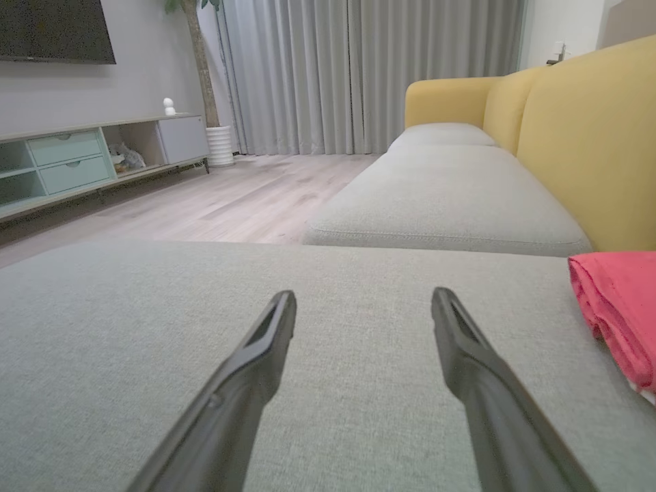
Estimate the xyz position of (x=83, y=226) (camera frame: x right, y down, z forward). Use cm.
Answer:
(-131.9, -10.2, 193.1)

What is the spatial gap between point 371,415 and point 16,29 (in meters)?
2.716

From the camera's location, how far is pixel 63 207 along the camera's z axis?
7.626 feet

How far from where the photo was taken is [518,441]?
0.181 feet

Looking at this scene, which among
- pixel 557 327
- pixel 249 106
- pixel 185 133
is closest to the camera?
pixel 557 327

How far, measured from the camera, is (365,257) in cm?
42.9

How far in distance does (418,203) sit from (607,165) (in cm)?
36.6

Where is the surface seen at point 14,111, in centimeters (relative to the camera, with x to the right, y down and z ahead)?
(-171.9, -73.7, 198.2)

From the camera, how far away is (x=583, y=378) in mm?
206

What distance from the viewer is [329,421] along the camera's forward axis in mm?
201

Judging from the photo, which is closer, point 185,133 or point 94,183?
point 94,183

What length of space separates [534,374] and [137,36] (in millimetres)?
3448

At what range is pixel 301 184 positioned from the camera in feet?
8.343

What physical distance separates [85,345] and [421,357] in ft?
0.936

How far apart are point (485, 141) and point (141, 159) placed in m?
2.356

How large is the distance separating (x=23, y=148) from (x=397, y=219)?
204.7 cm

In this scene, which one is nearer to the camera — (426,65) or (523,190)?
(523,190)

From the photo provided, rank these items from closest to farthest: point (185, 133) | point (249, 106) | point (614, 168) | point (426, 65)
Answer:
point (614, 168) → point (185, 133) → point (426, 65) → point (249, 106)

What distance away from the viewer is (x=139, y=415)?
0.224 metres

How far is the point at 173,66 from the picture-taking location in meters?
3.134

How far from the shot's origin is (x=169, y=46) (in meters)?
3.078

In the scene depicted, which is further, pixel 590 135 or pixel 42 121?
pixel 42 121

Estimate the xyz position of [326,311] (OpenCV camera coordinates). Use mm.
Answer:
(-1, 60, 305)
